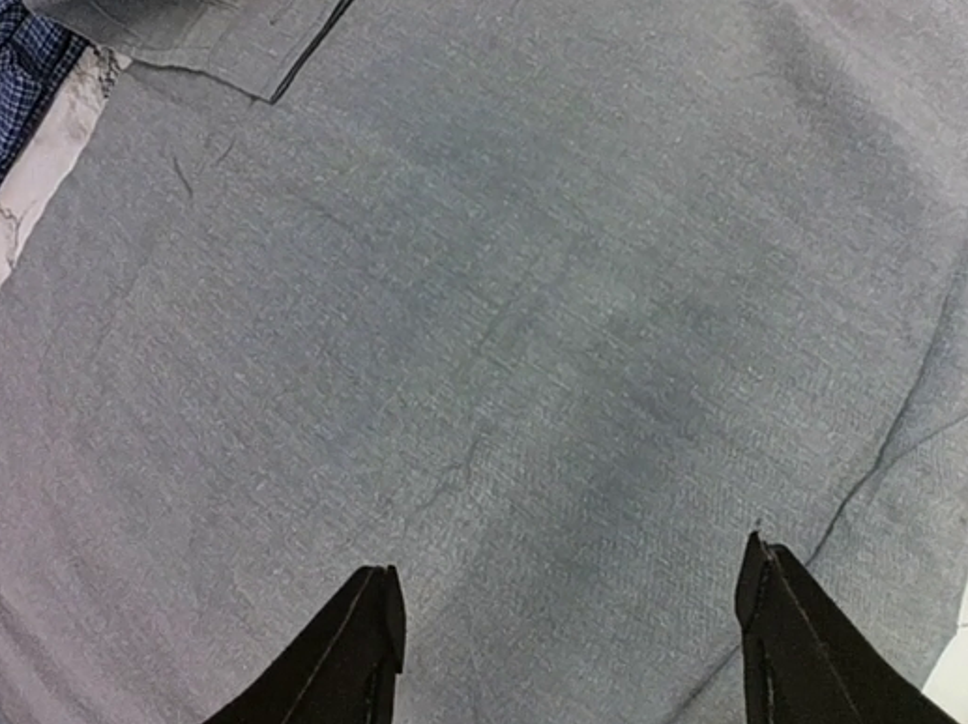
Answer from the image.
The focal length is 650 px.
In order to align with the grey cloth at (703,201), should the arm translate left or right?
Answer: right
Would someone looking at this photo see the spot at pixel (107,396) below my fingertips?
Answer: no
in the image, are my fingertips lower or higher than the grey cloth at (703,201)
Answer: lower
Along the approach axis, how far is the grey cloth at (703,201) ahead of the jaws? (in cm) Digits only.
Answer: 13.6
